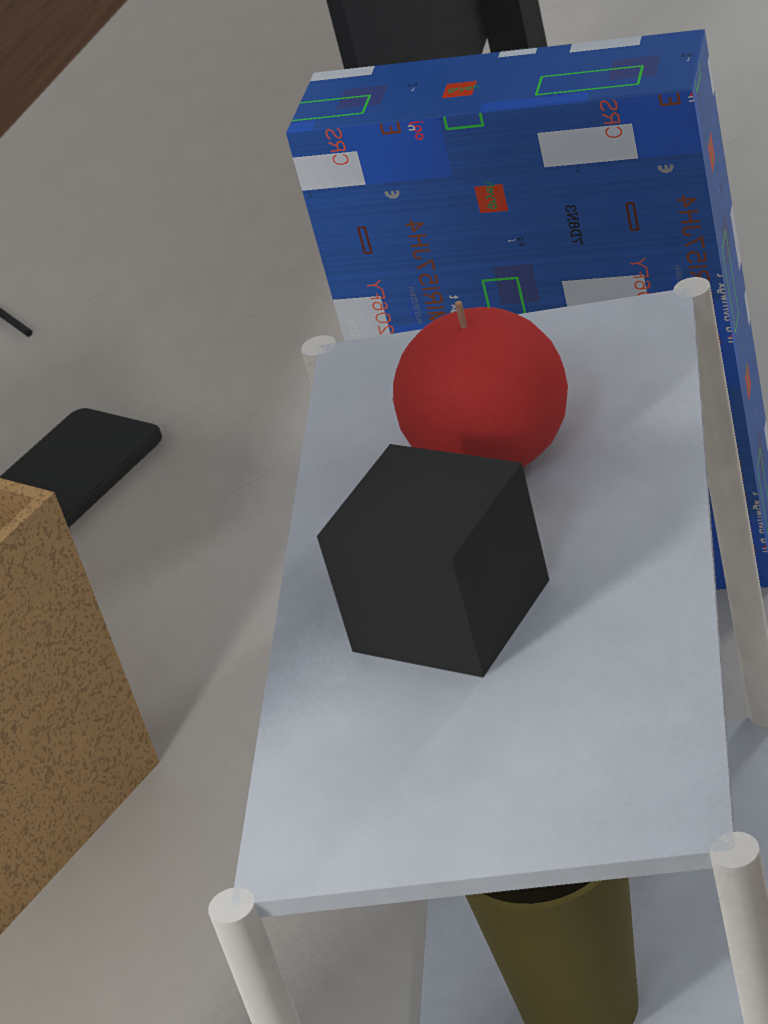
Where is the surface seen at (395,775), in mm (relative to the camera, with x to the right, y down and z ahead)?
(4, 84, 740)

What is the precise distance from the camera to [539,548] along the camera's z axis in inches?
31.12

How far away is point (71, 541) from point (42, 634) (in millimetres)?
44

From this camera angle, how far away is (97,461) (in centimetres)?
135.5

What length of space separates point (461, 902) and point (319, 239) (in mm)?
308

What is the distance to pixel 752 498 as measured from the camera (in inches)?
43.76

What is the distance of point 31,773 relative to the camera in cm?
106.9

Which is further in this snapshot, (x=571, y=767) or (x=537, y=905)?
(x=537, y=905)

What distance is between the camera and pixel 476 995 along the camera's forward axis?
971mm

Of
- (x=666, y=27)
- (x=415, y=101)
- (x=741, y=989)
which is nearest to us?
(x=741, y=989)

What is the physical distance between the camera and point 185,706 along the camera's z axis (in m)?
1.174

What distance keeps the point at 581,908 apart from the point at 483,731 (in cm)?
15.5

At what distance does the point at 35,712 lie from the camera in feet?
3.488

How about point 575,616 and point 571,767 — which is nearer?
point 571,767

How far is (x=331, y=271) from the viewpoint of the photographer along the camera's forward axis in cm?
107.8

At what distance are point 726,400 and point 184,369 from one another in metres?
0.546

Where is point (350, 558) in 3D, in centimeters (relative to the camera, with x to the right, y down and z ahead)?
(-1.1, 1.5, 76.2)

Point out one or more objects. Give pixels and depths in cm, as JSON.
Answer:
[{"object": "block", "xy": [435, 558], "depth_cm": 74.2}]
